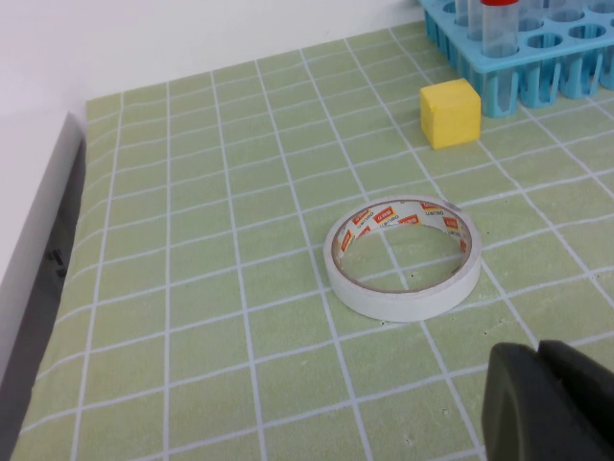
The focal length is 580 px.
**Tell me how far into the scene the spot at (x=527, y=69) sits, measured from the camera. Answer in m. Answer in a sentence.**
I'd say 0.43 m.

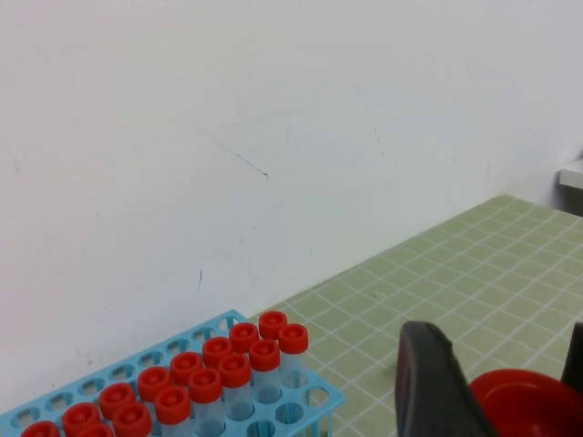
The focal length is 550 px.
**Tell me how far into the scene the spot at (x=513, y=153) sits, measured from the camera. Answer in m. Answer in a sentence.**
I'd say 1.10 m.

